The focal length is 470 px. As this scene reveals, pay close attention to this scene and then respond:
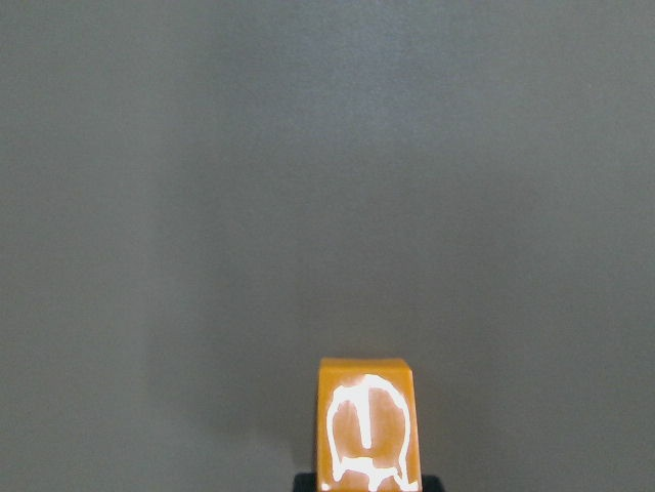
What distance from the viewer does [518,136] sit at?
0.19m

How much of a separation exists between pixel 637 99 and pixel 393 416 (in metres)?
0.16

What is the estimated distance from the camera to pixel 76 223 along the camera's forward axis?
0.630 ft

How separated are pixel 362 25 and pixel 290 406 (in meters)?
0.16

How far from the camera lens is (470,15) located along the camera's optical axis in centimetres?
19.4

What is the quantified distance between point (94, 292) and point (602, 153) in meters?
0.21

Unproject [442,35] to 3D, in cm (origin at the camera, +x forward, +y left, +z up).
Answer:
(19.4, -4.7, 8.6)

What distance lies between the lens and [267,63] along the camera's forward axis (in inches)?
7.66

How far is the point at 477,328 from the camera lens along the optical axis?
0.18 metres

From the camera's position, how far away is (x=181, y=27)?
19.7cm

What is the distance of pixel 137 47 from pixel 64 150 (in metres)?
0.05

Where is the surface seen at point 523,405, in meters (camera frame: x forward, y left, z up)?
(0.183, -0.075, -0.062)

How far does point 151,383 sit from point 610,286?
0.18 metres

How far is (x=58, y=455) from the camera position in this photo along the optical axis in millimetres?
186

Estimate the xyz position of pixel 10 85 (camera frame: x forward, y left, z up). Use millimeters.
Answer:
(197, 133, 66)

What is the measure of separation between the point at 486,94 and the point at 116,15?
6.18 inches

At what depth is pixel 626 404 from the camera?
0.598 ft

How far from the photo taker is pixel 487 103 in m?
0.19
